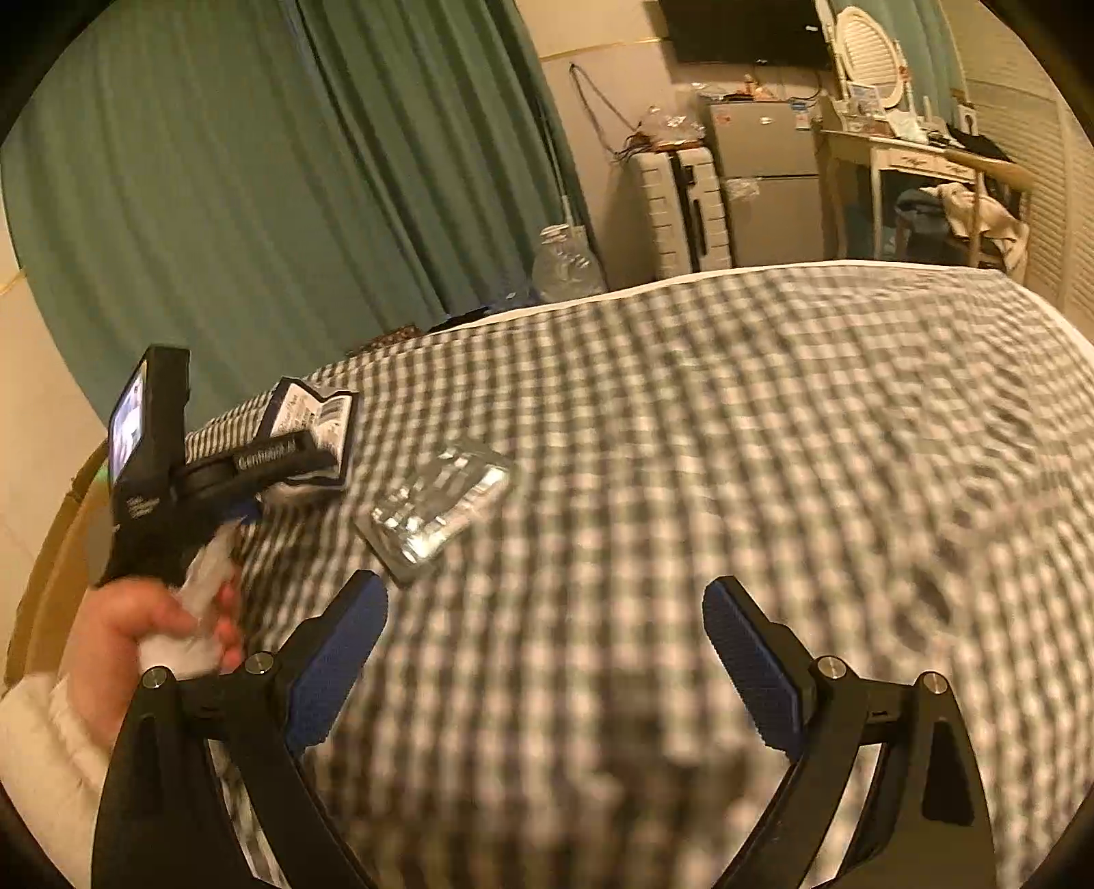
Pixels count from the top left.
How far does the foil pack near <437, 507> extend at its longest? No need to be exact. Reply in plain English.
10 centimeters end to end.
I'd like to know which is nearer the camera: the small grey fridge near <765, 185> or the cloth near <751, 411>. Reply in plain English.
The cloth, by the look of it.
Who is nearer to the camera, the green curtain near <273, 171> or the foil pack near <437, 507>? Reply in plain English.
That's the foil pack.
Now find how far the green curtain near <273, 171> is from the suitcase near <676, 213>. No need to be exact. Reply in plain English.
Estimated: 143 centimeters.
